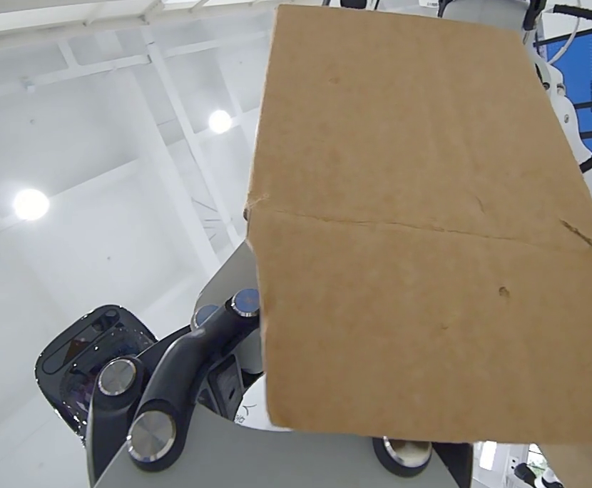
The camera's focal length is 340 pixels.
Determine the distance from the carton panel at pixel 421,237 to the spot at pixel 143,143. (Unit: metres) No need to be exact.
That's roughly 3.4 m.
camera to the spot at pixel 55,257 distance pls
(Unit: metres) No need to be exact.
It's roughly 2.8 m from the lens.
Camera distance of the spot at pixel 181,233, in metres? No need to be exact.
The depth is 3.3 m.
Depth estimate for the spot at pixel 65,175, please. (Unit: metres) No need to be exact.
I'd estimate 2.7 m.
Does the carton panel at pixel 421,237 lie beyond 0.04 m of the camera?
yes
